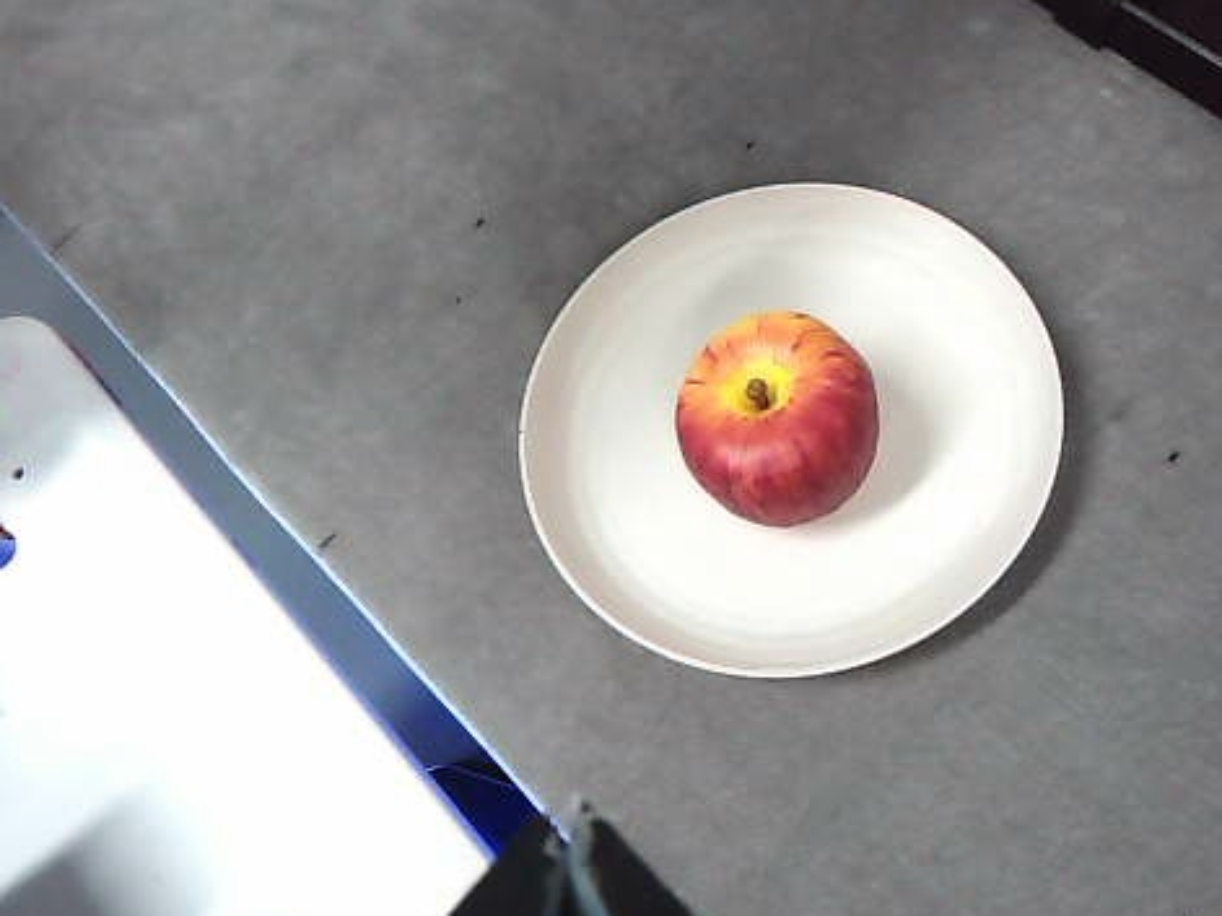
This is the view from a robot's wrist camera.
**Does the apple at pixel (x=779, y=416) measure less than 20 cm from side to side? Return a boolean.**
true

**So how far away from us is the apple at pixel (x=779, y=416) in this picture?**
0.394 m

